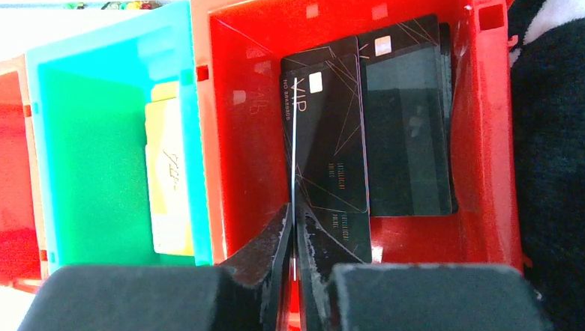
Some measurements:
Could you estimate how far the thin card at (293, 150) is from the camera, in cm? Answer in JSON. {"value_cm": 19.7}
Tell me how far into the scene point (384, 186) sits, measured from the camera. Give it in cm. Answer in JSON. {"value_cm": 17.3}
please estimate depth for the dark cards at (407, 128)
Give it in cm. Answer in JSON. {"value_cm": 16.6}
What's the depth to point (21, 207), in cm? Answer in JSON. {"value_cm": 27.6}
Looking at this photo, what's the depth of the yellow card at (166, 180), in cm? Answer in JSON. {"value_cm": 24.2}
